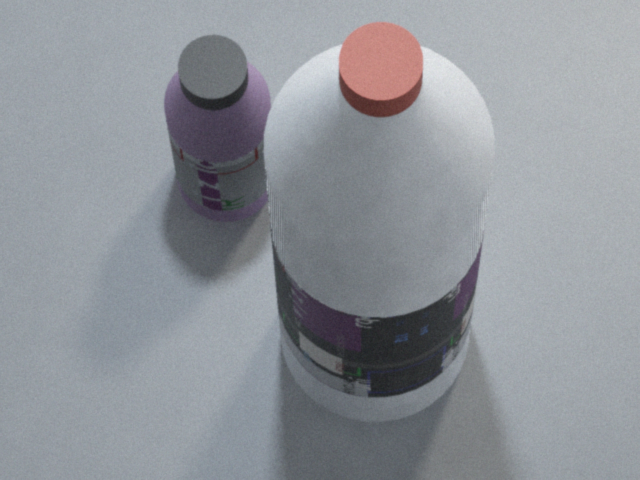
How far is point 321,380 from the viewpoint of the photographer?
1137 millimetres

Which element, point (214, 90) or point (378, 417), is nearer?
point (214, 90)

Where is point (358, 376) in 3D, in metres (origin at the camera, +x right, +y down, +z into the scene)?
(0.017, 0.059, 1.108)

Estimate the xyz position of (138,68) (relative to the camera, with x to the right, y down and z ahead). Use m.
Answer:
(-0.088, -0.083, 1.236)

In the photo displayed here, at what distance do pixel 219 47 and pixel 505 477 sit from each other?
9.43 inches

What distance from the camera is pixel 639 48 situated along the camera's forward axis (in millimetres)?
1236

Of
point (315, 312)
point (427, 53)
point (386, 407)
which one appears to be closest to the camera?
point (427, 53)

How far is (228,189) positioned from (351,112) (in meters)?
0.26

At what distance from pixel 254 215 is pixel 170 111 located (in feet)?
0.33

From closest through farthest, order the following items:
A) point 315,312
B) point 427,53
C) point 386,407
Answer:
point 427,53, point 315,312, point 386,407

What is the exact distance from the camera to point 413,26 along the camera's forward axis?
1241 mm

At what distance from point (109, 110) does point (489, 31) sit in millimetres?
188

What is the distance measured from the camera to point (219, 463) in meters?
1.17

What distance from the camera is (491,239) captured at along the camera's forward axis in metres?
1.20

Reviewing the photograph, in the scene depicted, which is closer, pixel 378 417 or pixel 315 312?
pixel 315 312

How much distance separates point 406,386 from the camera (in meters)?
1.13

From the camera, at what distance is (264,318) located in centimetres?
119.2

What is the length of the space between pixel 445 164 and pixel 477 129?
0.03 meters

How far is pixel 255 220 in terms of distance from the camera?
1208mm

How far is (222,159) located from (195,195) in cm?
5.7

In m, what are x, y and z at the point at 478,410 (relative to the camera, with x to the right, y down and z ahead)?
(0.073, 0.079, 1.175)

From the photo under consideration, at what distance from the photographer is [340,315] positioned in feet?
3.39
